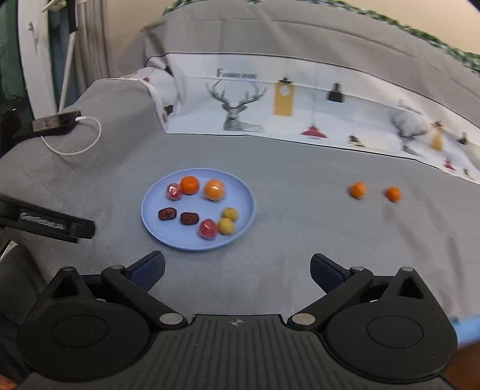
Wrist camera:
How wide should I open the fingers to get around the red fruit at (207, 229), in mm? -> 30 mm
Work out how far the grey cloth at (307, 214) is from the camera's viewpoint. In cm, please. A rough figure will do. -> 41 cm
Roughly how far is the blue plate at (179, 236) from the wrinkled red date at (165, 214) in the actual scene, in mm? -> 47 mm
